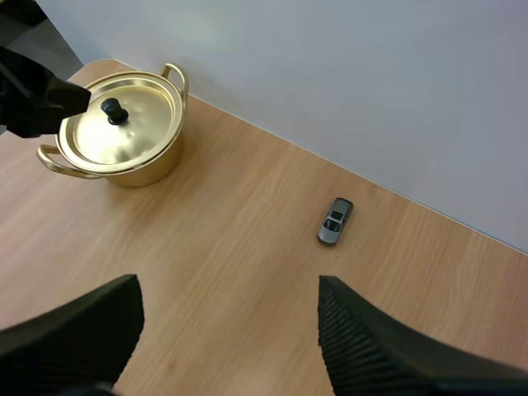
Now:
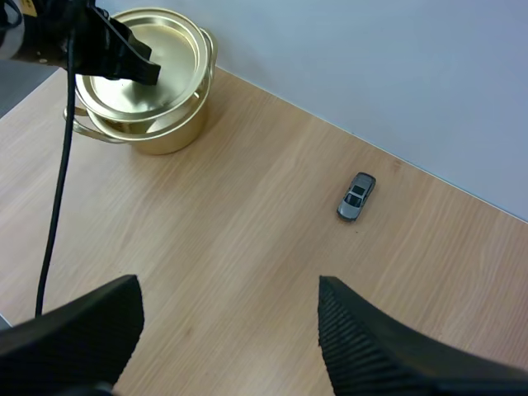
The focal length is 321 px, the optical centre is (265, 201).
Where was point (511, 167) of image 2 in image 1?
[477, 189]
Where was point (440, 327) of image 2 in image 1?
hidden
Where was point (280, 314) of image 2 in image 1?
[264, 343]
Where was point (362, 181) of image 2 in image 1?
[340, 206]
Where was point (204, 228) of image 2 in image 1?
[185, 258]
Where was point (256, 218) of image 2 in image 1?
[238, 246]
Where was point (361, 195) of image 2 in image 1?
[340, 220]
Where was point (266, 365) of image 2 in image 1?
out of view
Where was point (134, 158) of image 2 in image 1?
[111, 192]
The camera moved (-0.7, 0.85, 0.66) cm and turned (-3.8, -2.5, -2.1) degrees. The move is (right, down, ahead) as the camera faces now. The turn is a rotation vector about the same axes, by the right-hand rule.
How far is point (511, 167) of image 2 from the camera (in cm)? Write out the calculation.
Match in image 1: (477, 189)
Lens distortion: small
With the camera's turn undone = (477, 189) rotated by (3.8, 2.5, 2.1) degrees = (499, 175)
Parallax in x = 499 - 511 = -12 px
Pixels from centre = 499 - 265 = 234 px
Depth = (focal length * move right - pixels from centre * move ahead) / parallax = (321 * (-0.7) - 234 * 0.66) / (-12) = (-224.7 - 154.44) / (-12) = -379.14 / (-12) = 31.6 cm
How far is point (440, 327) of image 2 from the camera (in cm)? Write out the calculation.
Match in image 1: hidden, so can't triangulate
Depth ~ 34.2 cm
